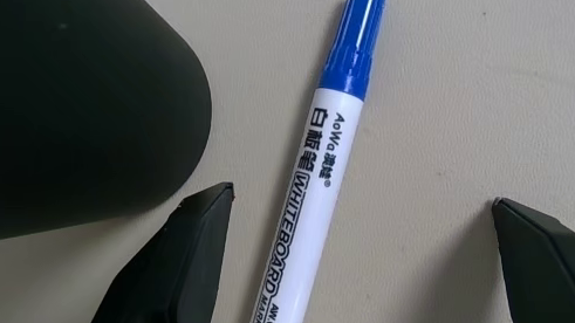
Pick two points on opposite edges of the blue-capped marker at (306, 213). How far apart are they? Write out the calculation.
Actual size ≈ 1.3 cm
Opposite edges: (284, 207), (330, 220)
Size in pixels = √((330 − 284)² + (220 − 207)²) = 48 px
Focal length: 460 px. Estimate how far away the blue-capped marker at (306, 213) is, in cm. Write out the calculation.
Depth = focal length × actual size / size in pixels = 460 × 1.3 / 48 = 12.5 cm
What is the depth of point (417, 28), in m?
0.131
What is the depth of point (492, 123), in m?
0.126
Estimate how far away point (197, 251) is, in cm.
9.1
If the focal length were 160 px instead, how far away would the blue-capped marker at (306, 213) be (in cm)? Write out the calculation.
Depth = focal length × actual size / size in pixels = 160 × 1.3 / 48 = 4.3 cm
